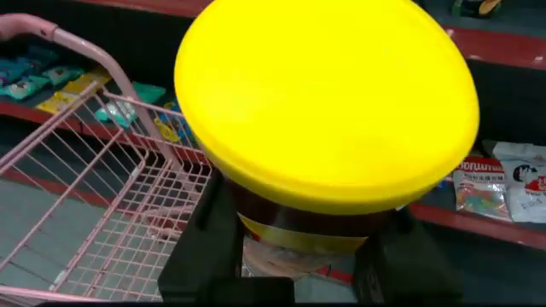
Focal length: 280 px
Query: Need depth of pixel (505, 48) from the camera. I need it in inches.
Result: 16.0 inches
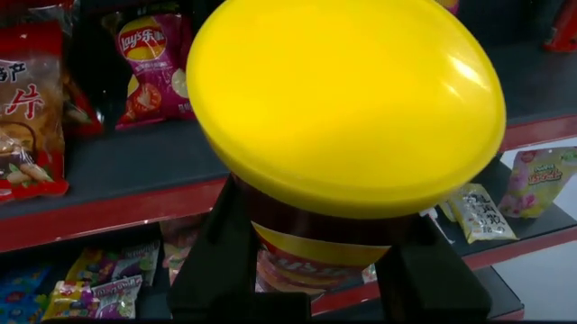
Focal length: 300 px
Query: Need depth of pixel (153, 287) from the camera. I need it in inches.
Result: 27.4 inches
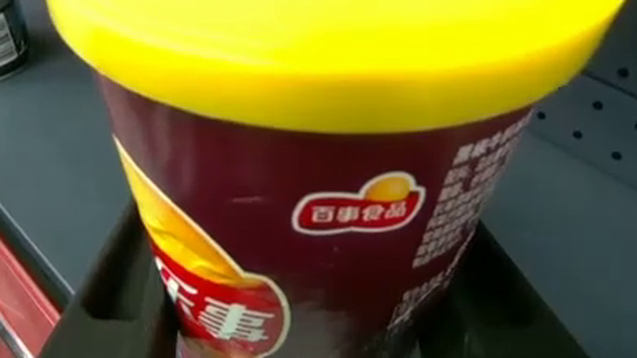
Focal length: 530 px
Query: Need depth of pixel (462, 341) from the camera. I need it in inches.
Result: 3.4 inches
